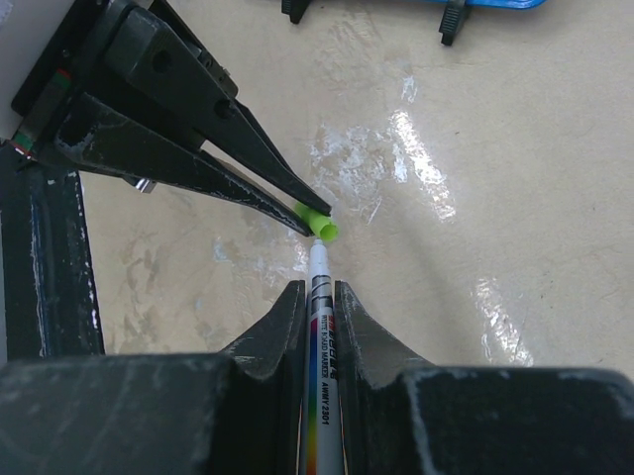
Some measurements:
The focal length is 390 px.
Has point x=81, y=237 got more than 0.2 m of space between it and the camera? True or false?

True.

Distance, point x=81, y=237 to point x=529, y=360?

About 0.416 m apart.

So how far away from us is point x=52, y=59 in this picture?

Approximately 0.123 m.

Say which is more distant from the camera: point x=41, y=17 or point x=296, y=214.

Point x=296, y=214.

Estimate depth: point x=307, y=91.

Around 0.349 m.

